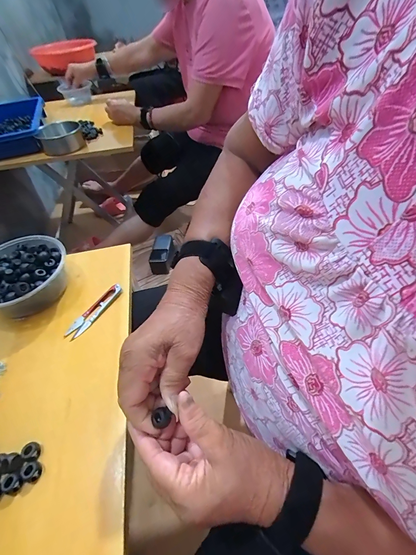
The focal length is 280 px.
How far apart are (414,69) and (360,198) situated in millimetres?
58

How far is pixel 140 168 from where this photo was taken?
141.1 cm

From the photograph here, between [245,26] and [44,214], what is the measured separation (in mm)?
1165

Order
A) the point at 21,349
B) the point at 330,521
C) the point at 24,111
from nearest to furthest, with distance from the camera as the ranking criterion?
the point at 330,521
the point at 21,349
the point at 24,111

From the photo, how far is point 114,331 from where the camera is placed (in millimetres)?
401

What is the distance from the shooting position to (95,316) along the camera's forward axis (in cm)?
41.1

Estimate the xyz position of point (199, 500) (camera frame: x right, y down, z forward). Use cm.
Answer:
(-0.6, 16.8, 21.3)

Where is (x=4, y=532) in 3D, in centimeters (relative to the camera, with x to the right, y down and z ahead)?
(-18.9, 23.7, 26.2)

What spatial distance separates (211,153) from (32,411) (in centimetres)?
96.5

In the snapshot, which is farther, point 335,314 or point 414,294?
point 335,314

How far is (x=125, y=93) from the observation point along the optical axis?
4.035ft

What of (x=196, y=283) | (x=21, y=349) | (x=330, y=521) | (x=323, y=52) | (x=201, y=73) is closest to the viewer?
(x=323, y=52)

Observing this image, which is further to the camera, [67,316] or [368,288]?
[67,316]

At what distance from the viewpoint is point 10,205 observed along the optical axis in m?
1.236

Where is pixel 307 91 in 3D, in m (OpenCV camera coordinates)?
(0.068, -0.128, 0.194)

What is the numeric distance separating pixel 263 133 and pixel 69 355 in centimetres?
35.9

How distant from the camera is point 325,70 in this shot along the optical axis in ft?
0.590

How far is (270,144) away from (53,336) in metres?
0.373

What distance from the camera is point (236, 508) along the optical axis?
212 mm

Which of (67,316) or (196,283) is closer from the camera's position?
(196,283)

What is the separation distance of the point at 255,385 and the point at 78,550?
212 mm

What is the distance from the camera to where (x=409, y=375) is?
141 millimetres

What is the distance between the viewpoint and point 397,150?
13.6cm
